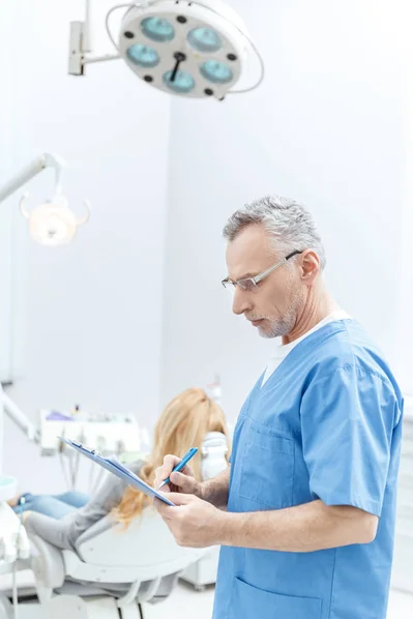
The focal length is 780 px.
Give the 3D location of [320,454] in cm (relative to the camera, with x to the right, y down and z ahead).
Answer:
(16, 21, 112)

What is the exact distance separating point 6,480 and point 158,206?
7.69 ft

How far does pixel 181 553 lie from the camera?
2.27 m

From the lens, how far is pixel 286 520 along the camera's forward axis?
1105mm

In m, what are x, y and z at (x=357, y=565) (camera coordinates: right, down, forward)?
(0.23, 0.40, 1.20)

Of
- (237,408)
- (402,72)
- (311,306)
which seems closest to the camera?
(311,306)

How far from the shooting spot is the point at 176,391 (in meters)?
4.04

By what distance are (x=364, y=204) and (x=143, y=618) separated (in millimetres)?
1728

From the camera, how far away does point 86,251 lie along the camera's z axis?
3.82 meters

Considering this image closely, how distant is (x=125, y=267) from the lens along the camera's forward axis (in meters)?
3.96

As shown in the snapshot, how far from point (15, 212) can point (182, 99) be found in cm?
111

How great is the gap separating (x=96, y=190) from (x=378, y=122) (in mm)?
1451

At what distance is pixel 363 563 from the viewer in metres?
1.21

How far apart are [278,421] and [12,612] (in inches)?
64.7

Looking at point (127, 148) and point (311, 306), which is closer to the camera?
point (311, 306)

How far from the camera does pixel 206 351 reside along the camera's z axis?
381 centimetres

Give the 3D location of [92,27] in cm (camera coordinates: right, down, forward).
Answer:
(-31, -76, 210)

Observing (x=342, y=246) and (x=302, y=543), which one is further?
(x=342, y=246)

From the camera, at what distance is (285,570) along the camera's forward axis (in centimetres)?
122

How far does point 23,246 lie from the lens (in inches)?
138

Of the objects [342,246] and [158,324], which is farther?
[158,324]

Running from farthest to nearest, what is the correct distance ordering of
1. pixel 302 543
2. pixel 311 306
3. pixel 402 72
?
pixel 402 72 → pixel 311 306 → pixel 302 543

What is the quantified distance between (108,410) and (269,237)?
9.33 ft
